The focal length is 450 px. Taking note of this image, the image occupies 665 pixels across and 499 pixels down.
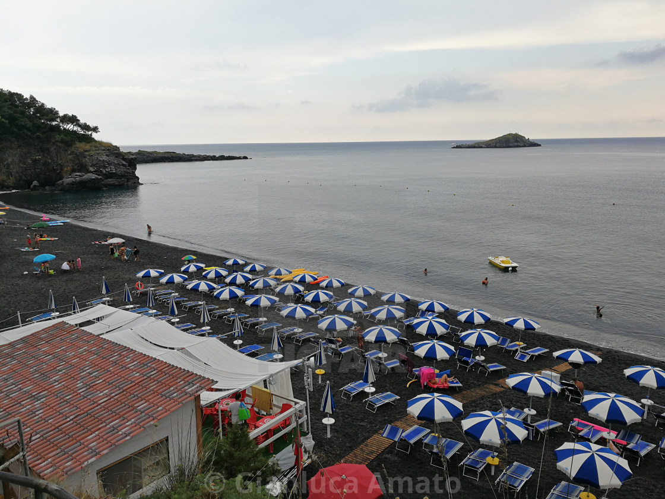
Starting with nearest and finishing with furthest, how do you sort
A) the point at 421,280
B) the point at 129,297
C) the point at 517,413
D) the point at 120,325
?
1. the point at 517,413
2. the point at 120,325
3. the point at 129,297
4. the point at 421,280

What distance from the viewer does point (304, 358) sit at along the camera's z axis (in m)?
12.2

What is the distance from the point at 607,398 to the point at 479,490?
4.61m

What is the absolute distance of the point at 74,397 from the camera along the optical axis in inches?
320

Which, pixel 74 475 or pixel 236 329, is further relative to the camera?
pixel 236 329

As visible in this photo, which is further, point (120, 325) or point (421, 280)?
point (421, 280)

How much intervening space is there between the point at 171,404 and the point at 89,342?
12.7 feet

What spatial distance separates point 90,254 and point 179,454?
34.7m

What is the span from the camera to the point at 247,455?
310 inches

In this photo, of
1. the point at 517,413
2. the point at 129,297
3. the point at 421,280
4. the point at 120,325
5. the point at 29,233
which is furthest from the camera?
the point at 29,233

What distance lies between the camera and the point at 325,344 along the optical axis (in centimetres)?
1920

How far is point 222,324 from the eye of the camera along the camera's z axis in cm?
2206

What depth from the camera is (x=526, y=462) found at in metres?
11.6

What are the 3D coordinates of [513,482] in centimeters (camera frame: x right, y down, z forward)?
(422, 542, 1036)

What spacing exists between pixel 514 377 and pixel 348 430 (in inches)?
209

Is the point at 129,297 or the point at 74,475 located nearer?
the point at 74,475

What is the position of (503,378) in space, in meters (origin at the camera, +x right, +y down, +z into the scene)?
(6.41, 4.83, 16.67)

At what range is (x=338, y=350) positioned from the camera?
60.9ft

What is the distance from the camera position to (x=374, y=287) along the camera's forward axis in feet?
108

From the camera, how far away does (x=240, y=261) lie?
31.5 m

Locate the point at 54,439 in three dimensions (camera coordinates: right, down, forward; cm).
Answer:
(-439, 301, 704)

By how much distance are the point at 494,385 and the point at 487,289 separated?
17.7 metres

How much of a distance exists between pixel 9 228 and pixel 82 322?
120ft
